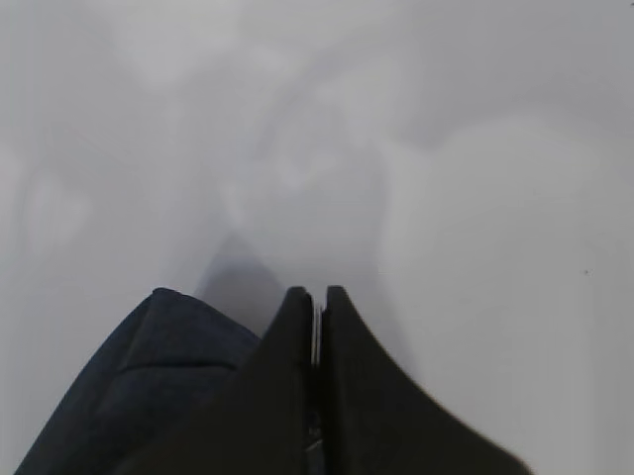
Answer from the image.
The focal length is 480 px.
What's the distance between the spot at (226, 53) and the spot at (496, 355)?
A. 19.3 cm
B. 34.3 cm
A
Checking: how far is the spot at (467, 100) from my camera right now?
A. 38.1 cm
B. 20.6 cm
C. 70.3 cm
B
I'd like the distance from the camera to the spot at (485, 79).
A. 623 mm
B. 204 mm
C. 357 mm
B
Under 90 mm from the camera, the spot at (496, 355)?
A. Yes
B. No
B
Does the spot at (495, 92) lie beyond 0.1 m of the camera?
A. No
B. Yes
B
